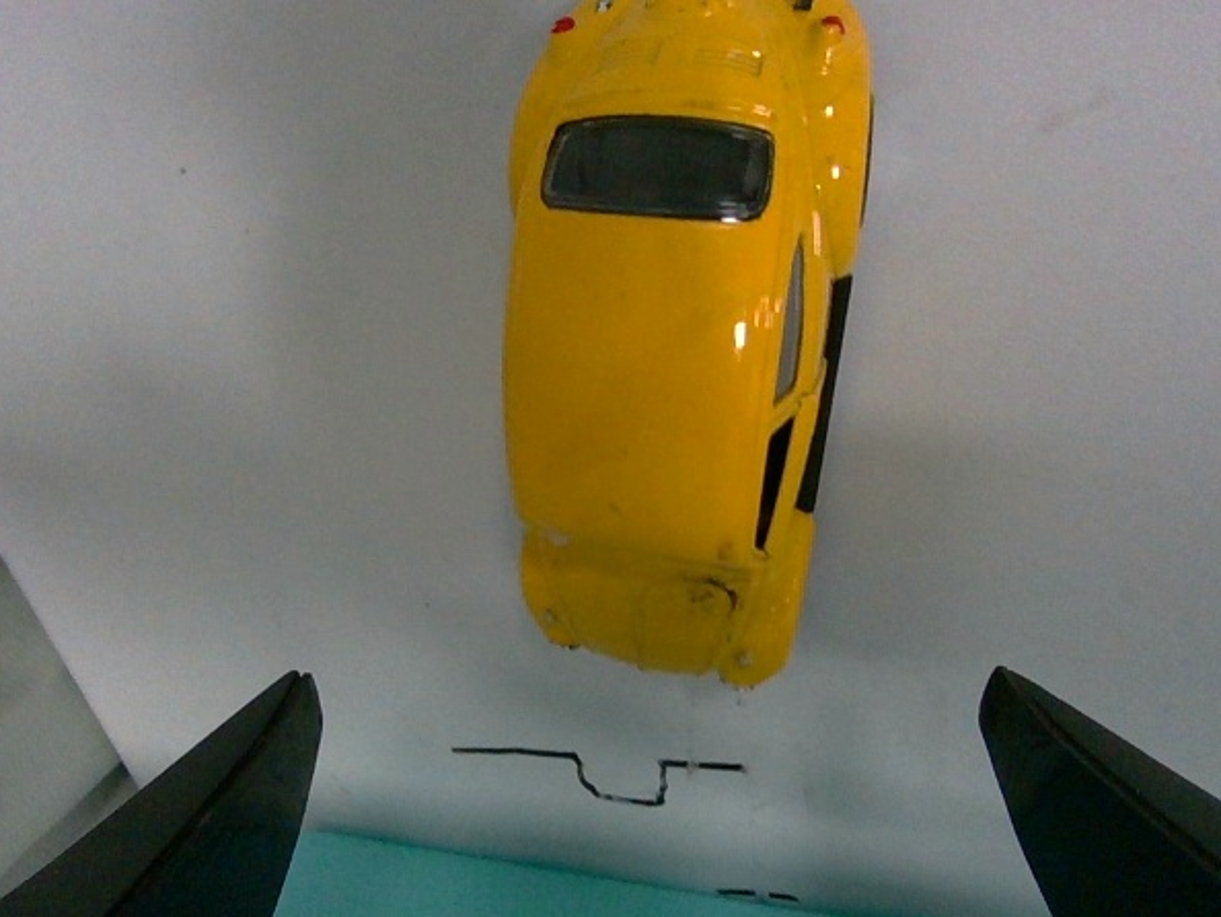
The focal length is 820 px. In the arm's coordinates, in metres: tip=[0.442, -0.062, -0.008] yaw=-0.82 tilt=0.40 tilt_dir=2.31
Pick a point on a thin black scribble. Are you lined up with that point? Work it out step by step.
Thin black scribble: pixel (582, 778)
Spot straight below the gripper: (677, 595)
Offset right in the image ~ -0.025 m
Offset up in the image ~ -0.085 m
Image right, in the arm's axes = (cos(yaw), sin(yaw)) = (cos(-0.82), sin(-0.82)) = (0.682, -0.731)
Image up, in the arm's axes = (-sin(yaw), cos(yaw)) = (0.731, 0.682)
Move = offset right * image right + offset up * image up = -0.025 * (0.682, -0.731) + (-0.085) * (0.731, 0.682) = (-0.079, -0.040) m
Target = tip + move = (0.442, -0.062) + (-0.079, -0.040) = (0.363, -0.102) m
Distance to move = sqrt((-0.079)**2 + (-0.040)**2) = 0.089 m
Lined up (within 0.02 m)? 0.089 >= 0.02, so no
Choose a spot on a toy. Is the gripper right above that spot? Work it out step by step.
Toy: pixel (677, 350)
Spot straight below the gripper: (677, 595)
Offset right in the image ~ -0.001 m
Offset up in the image ~ 0.038 m
Image right, in the arm's axes = (cos(yaw), sin(yaw)) = (cos(-0.82), sin(-0.82)) = (0.682, -0.731)
Image up, in the arm's axes = (-sin(yaw), cos(yaw)) = (0.731, 0.682)
Move = offset right * image right + offset up * image up = -0.001 * (0.682, -0.731) + 0.038 * (0.731, 0.682) = (0.027, 0.027) m
Target = tip + move = (0.442, -0.062) + (0.027, 0.027) = (0.469, -0.035) m
Distance to move = sqrt(0.027**2 + 0.027**2) = 0.038 m
Lined up (within 0.02 m)? 0.038 >= 0.02, so no
